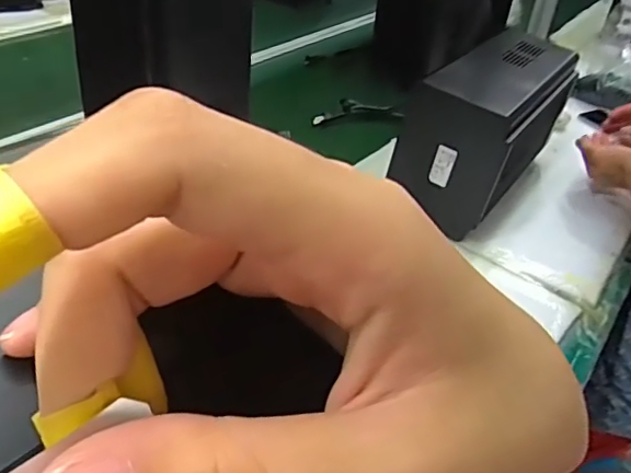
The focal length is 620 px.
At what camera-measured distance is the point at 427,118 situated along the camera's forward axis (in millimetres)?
799

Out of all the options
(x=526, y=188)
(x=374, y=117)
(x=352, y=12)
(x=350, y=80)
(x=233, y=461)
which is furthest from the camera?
(x=352, y=12)

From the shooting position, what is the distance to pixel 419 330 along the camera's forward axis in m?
0.106

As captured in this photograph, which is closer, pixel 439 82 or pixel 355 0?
pixel 439 82

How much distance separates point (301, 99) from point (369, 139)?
329mm

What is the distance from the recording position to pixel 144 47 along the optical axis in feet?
2.249

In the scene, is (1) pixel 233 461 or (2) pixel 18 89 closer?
(1) pixel 233 461

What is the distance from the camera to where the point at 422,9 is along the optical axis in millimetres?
1119

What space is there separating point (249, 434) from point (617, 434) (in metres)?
1.008

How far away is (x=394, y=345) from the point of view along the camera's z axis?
0.108 m

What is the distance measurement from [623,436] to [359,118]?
679 millimetres

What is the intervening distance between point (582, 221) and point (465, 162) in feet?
0.757

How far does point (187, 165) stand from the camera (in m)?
0.081

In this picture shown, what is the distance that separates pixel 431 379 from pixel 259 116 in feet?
4.343

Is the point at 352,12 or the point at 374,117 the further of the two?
the point at 352,12

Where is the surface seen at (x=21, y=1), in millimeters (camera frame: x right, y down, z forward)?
(-710, -567, 1496)

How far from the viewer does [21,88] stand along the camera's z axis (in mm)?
1232

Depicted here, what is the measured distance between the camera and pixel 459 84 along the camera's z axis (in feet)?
2.606

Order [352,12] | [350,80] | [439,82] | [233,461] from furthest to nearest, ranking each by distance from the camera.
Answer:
[352,12] > [350,80] > [439,82] > [233,461]

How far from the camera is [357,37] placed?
1.356 metres

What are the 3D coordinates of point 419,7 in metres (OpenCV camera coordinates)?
(0.188, -0.416, 1.125)

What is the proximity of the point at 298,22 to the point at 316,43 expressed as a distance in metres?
0.324

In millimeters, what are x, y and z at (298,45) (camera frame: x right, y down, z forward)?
(-38, -423, 1372)
